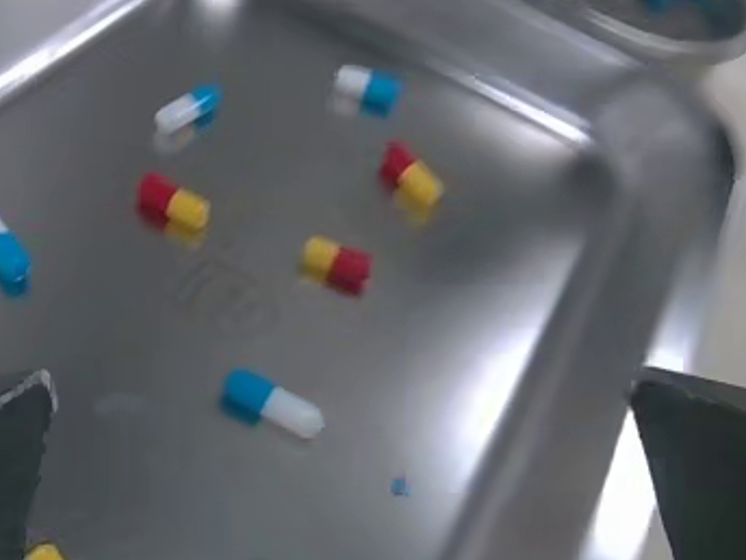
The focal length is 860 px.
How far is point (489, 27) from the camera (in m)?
0.279
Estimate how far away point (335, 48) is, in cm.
27.7
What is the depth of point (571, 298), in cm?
22.0
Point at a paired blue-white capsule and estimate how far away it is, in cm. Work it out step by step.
Position in the image: (254, 400)
Endpoints: (225, 384), (319, 431)
Size in the image = √((319 − 225)² + (431 − 384)²) = 105 px
Physical size ≈ 2.2 cm
Depth = focal length × physical size ÷ size in the image = 860 × 2.2 ÷ 105 = 18.0 cm
